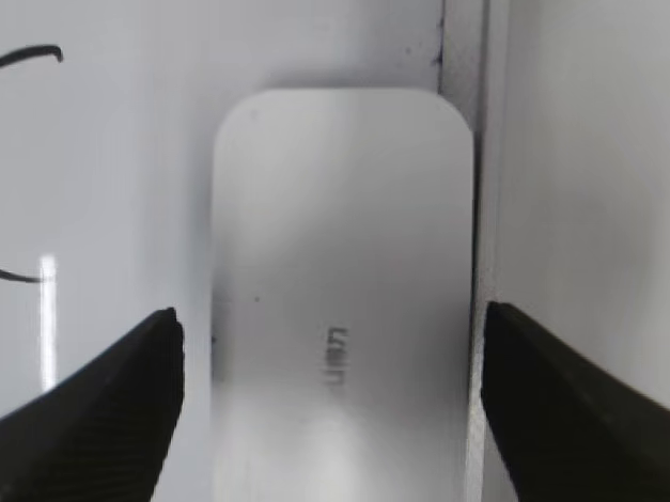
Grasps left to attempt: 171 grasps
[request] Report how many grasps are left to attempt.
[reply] 171 grasps
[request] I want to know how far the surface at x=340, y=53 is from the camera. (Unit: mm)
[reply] 149 millimetres.
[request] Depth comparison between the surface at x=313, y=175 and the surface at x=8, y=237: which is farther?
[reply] The surface at x=8, y=237.
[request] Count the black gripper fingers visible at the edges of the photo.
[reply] Two gripper fingers
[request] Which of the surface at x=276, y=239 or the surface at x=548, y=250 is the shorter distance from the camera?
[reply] The surface at x=276, y=239.
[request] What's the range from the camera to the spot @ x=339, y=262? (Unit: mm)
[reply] 122 millimetres.
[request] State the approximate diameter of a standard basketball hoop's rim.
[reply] About 46 cm (18 inches)
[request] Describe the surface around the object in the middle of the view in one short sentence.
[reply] It is a pale, whitish-grey, slightly shiny surface with a few dark marks.
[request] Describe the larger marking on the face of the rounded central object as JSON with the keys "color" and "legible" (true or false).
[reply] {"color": "dark grey", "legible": false}
